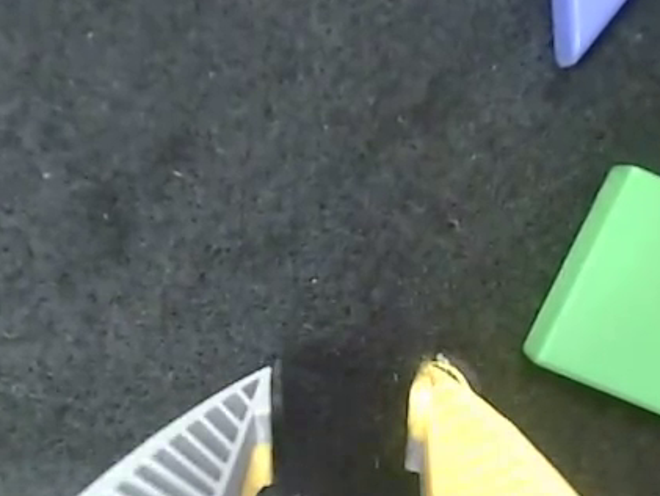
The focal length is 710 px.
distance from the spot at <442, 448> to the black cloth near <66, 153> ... 8.7cm
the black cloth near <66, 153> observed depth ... 13.5cm
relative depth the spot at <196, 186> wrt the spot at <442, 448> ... 2.8cm
